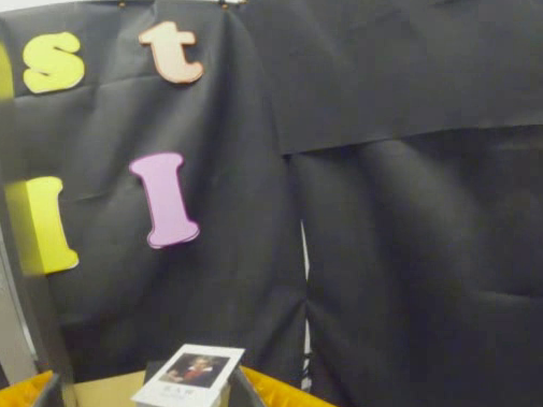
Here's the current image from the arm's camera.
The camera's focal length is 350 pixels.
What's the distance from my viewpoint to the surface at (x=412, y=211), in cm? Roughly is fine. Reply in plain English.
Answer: The surface at (x=412, y=211) appears at a camera distance of 84cm.
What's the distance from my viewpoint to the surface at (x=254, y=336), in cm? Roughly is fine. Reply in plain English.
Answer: The surface at (x=254, y=336) appears at a camera distance of 105cm.
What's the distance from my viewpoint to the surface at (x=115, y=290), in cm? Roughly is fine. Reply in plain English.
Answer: The surface at (x=115, y=290) appears at a camera distance of 80cm.
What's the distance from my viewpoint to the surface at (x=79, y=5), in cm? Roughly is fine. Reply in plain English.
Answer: The surface at (x=79, y=5) appears at a camera distance of 90cm.
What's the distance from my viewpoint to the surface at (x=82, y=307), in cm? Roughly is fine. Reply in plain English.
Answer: The surface at (x=82, y=307) appears at a camera distance of 74cm.
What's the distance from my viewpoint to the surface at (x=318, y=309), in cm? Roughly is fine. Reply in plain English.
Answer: The surface at (x=318, y=309) appears at a camera distance of 113cm.
